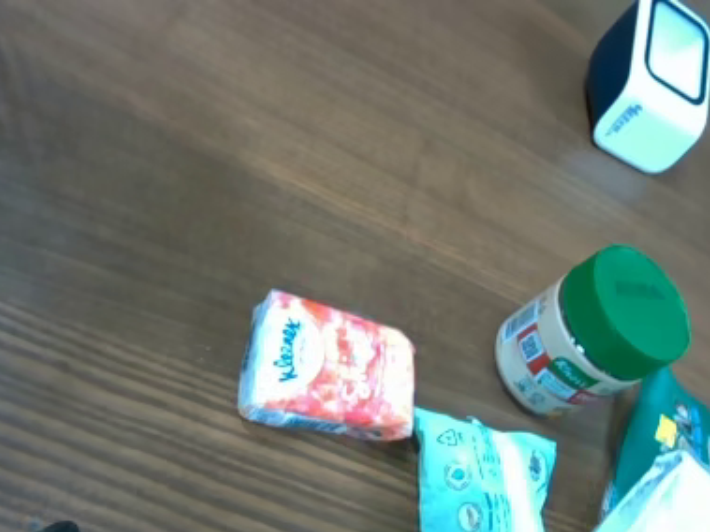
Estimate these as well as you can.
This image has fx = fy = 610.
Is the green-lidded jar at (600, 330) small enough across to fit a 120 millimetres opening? Yes.
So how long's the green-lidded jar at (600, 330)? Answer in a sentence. The true length of the green-lidded jar at (600, 330), not its pixel size, is 99 millimetres.
